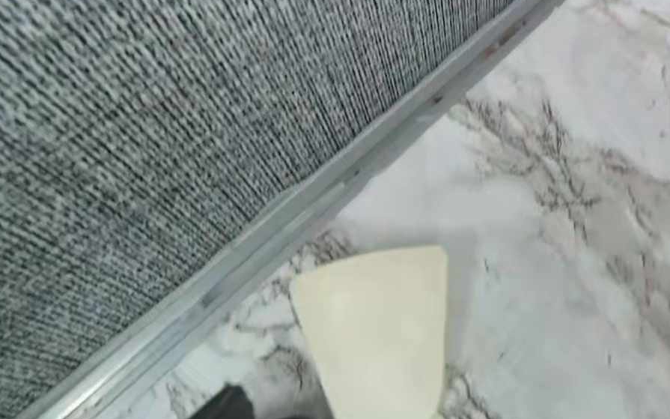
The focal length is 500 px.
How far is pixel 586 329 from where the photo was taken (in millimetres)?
238

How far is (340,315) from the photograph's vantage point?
24.2cm

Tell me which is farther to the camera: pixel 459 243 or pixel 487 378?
pixel 459 243

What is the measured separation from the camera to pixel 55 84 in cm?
25.0

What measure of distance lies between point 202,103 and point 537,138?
0.19 meters

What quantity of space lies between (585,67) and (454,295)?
0.539 ft

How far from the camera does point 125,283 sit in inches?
13.72

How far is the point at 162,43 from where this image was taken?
262mm

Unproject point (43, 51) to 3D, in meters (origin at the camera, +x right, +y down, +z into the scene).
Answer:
(-0.111, -0.062, 0.239)

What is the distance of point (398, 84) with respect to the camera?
1.229ft

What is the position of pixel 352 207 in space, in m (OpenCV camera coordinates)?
(0.012, -0.002, 0.297)

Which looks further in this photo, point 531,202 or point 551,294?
point 531,202

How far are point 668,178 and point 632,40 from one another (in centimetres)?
10.1

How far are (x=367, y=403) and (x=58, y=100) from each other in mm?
181

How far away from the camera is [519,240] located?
0.26 m

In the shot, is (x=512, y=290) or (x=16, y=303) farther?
(x=16, y=303)

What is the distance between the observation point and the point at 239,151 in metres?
0.33

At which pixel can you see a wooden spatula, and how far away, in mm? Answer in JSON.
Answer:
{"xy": [376, 327], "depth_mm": 239}
